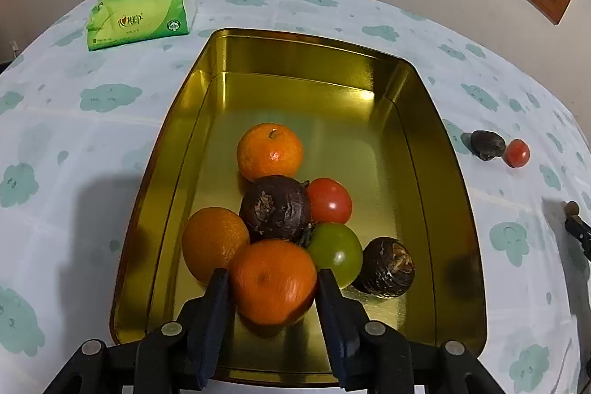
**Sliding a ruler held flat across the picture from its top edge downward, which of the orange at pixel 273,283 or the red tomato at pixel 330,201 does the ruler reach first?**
the red tomato

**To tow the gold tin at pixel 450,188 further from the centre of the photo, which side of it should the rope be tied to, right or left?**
right

